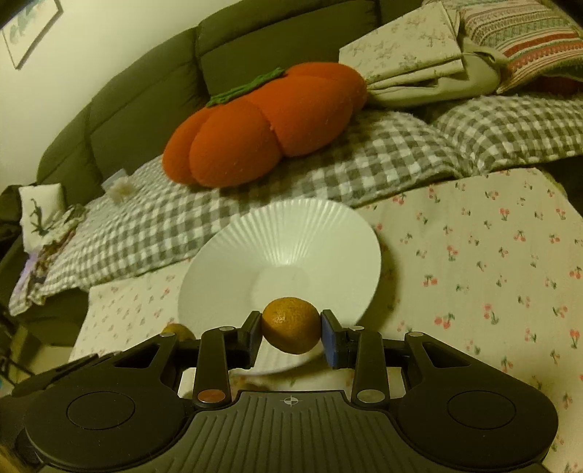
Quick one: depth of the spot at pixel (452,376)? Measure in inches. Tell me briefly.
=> Roughly 2.3 inches.
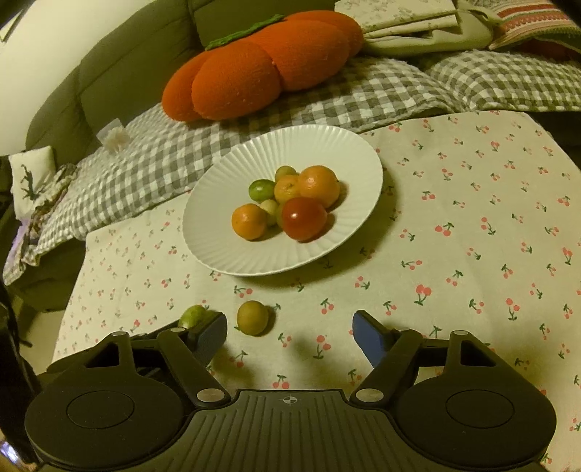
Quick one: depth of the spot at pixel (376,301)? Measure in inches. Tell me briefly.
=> Roughly 7.9 inches.
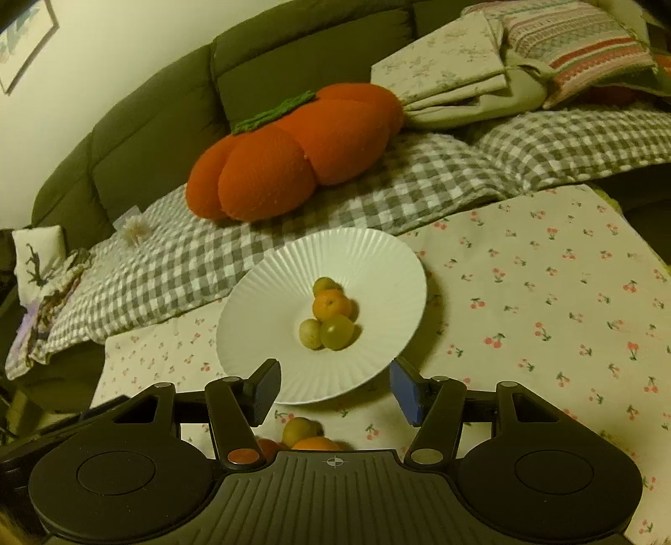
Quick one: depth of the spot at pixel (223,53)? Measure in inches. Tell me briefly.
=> Roughly 27.4 inches.
